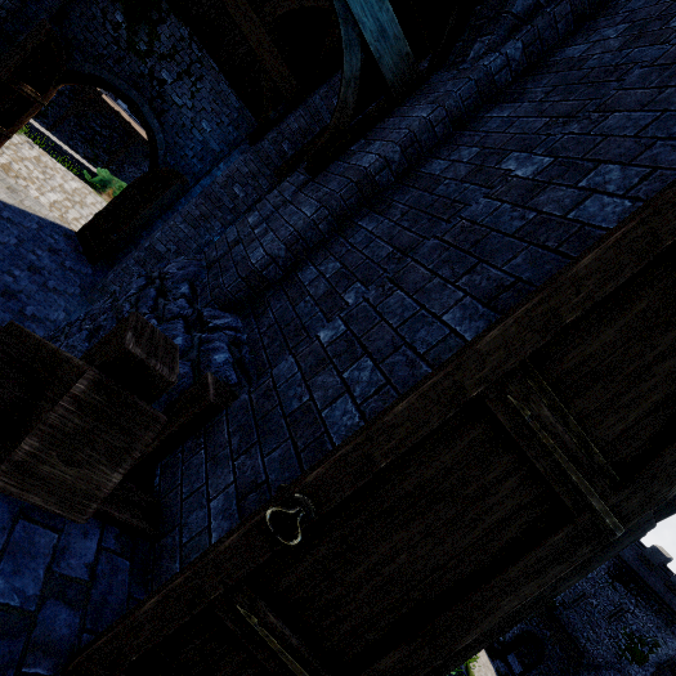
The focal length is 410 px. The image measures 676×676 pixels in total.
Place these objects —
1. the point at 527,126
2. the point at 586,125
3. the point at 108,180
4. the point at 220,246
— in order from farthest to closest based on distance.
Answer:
the point at 108,180, the point at 220,246, the point at 527,126, the point at 586,125

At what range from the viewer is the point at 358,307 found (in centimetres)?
250

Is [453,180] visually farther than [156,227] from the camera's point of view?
No

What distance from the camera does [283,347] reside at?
3.34 metres

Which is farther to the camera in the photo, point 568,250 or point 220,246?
point 220,246

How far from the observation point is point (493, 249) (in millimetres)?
2111

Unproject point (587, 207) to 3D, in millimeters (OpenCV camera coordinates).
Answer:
(1144, -590, 1909)

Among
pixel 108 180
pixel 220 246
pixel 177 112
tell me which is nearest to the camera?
pixel 220 246

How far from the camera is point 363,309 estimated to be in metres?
2.45

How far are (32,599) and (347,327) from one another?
1.83 m

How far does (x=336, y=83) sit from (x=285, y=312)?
25.9 ft

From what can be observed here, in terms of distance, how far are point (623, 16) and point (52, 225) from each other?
12.5 metres

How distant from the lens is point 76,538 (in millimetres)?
1825

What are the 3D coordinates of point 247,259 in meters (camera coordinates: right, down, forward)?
(-0.95, -0.82, 4.44)

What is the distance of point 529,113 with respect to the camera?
3.53 metres

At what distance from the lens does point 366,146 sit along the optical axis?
15.2 ft

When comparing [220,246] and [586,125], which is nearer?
[586,125]

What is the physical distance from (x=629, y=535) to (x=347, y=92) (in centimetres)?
499

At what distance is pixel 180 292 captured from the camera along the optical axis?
4.60 meters

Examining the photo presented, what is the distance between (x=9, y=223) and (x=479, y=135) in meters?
10.4

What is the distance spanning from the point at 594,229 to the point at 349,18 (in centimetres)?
416

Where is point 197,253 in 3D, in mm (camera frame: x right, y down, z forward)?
(-3482, -2080, 10457)

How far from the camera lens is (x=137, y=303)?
15.9ft
